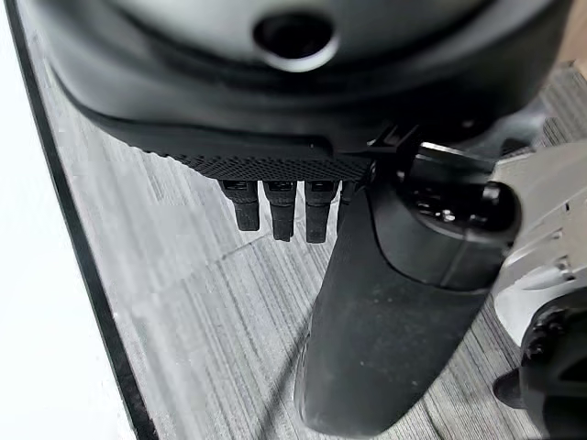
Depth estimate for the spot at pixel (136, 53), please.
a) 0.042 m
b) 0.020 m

a) 0.042 m

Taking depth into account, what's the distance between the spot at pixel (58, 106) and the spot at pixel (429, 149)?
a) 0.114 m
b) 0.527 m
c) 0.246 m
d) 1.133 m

d) 1.133 m

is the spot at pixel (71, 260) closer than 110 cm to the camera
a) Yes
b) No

a) Yes

